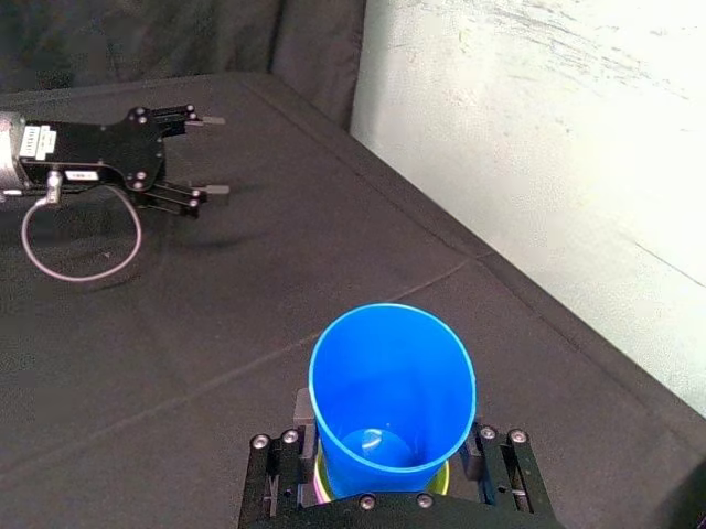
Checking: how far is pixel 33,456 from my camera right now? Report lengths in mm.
around 274 millimetres

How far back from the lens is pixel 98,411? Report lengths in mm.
around 300 millimetres

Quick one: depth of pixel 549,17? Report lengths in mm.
around 611 millimetres

